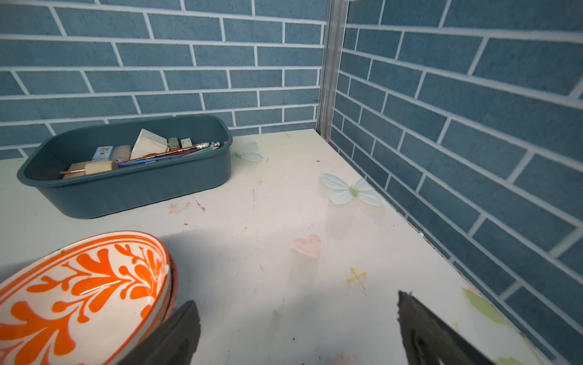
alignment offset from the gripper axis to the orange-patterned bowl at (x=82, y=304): Left: 20 centimeters, then down: 9 centimeters
